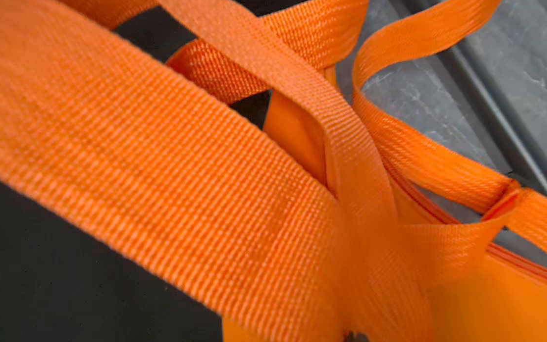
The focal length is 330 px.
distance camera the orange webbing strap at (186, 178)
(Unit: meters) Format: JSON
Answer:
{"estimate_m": 0.081}
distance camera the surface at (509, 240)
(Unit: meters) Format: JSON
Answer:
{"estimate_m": 0.165}
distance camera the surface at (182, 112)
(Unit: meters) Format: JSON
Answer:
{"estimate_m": 0.087}
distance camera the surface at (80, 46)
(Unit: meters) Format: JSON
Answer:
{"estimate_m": 0.088}
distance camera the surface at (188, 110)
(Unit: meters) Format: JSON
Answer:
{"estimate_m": 0.087}
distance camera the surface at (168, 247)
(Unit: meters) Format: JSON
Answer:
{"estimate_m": 0.075}
